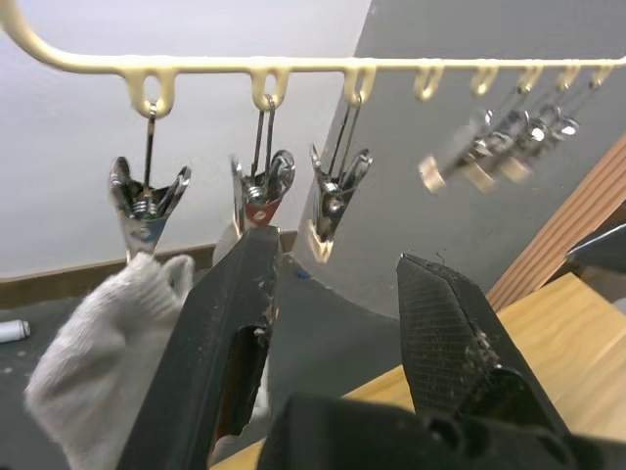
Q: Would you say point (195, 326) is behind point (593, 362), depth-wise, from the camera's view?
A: no
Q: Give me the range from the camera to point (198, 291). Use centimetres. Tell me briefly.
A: Depth: 7.4 centimeters.
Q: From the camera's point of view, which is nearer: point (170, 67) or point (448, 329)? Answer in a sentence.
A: Point (448, 329) is closest.
